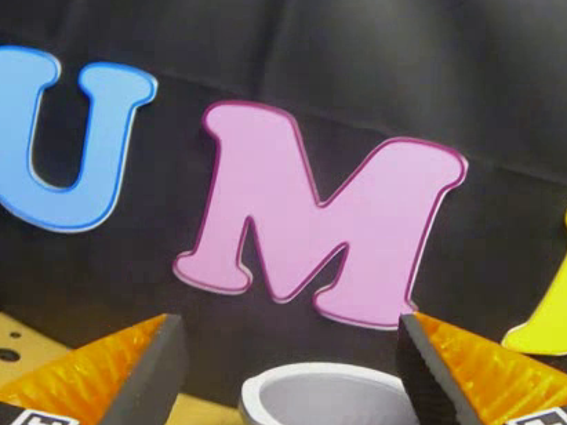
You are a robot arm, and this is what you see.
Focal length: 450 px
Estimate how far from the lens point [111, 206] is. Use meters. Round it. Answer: 0.66 meters.
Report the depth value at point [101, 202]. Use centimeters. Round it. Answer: 66 centimeters.
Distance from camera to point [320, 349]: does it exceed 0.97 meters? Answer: No.
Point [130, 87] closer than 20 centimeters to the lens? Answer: No.
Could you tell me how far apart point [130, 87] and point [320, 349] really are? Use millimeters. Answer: 546 millimeters.
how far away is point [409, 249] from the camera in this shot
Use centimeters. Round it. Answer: 61 centimeters.
